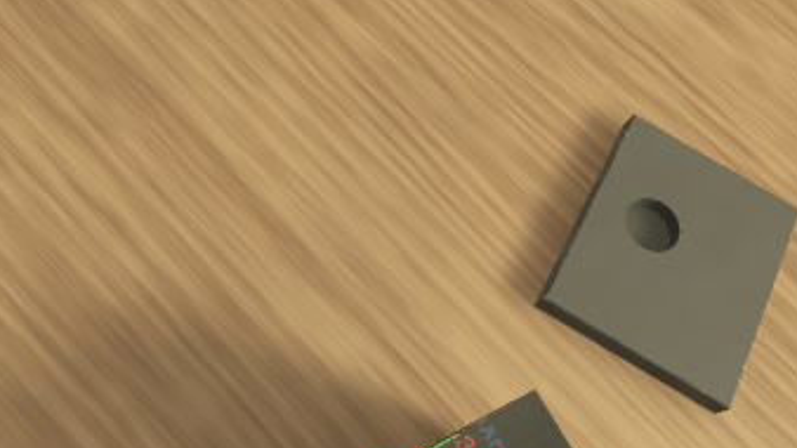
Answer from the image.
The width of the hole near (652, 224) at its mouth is 19 millimeters.
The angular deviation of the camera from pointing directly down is 27°.
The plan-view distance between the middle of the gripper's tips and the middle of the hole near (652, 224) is 168 millimeters.
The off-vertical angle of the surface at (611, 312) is 90°.
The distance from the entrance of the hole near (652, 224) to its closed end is 6 millimeters.
